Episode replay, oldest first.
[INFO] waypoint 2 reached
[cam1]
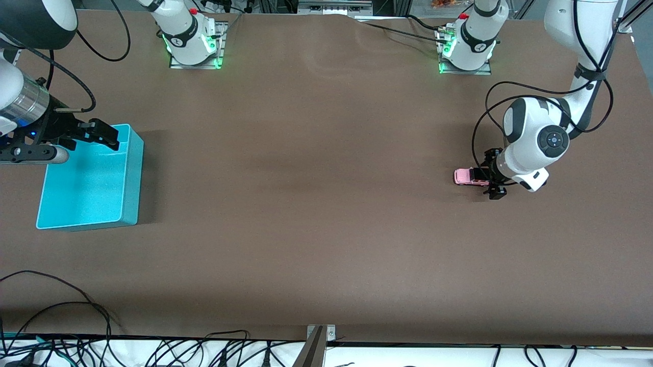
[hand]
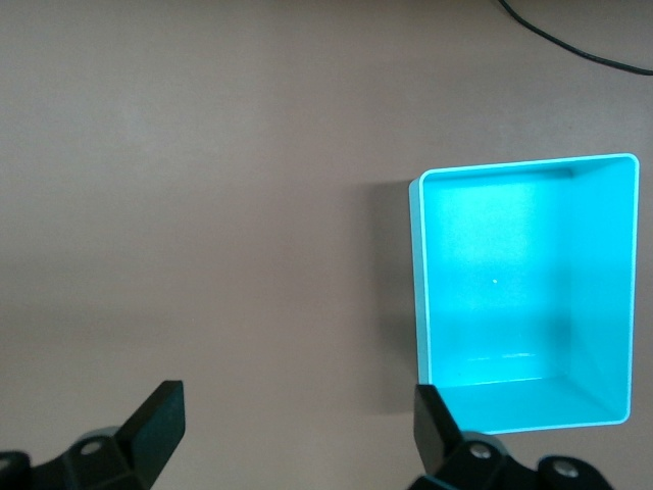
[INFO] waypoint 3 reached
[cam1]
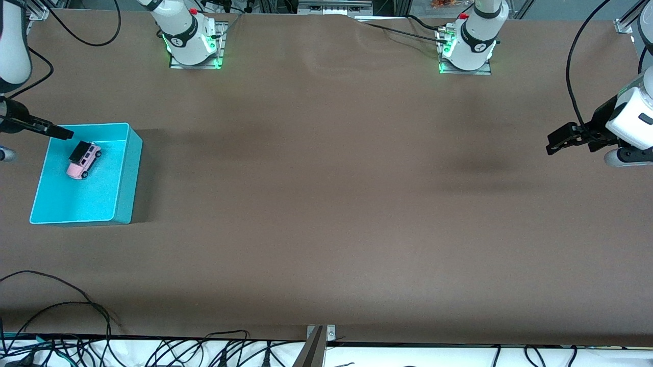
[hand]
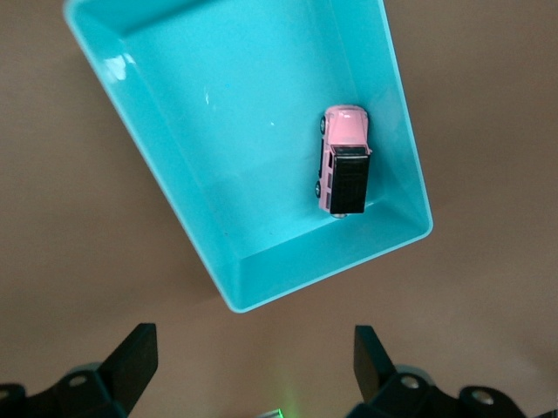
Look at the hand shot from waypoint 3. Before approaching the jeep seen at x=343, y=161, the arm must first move 0.083 metres to the right and 0.089 metres up.
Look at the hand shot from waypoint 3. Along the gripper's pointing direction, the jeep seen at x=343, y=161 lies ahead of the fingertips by 0.223 metres.
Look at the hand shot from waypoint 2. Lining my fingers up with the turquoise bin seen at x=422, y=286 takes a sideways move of 0.123 metres to the right.
